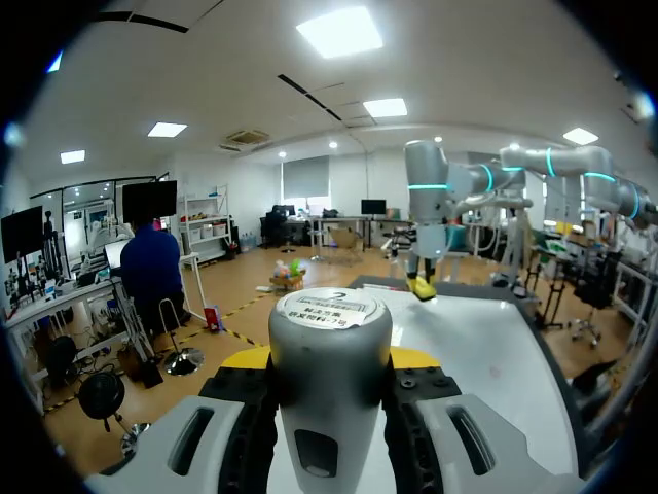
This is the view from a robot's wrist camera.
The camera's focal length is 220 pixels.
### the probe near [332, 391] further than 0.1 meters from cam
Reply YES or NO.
NO

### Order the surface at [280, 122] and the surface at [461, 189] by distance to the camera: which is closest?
The surface at [461, 189]

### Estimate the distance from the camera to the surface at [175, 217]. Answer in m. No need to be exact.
3.8 meters

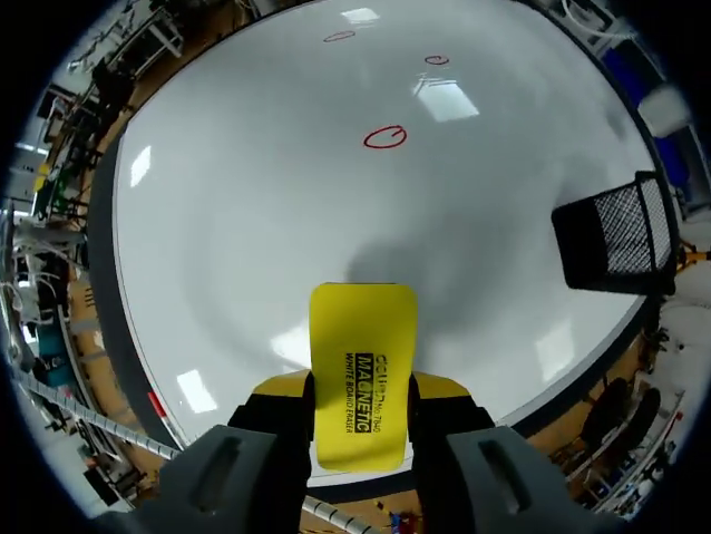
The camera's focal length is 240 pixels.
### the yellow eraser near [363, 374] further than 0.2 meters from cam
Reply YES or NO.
NO

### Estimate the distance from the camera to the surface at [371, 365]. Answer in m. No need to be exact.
0.1 meters

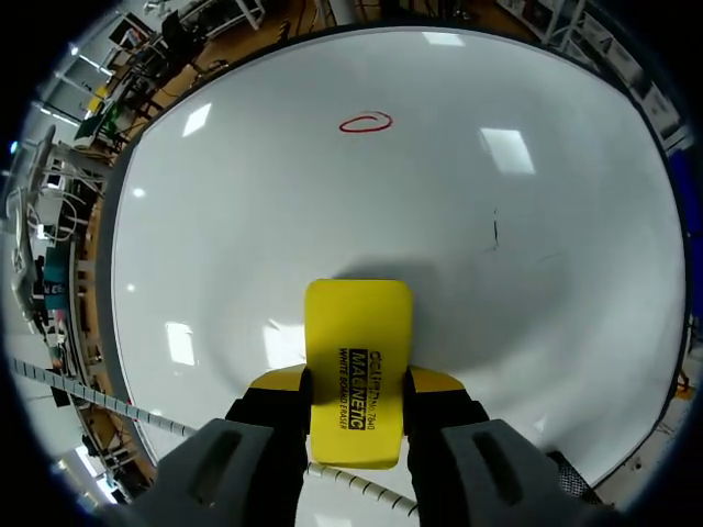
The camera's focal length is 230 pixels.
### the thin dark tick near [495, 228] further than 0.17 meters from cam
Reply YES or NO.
NO

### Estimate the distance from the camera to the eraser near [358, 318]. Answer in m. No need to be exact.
0.1 meters

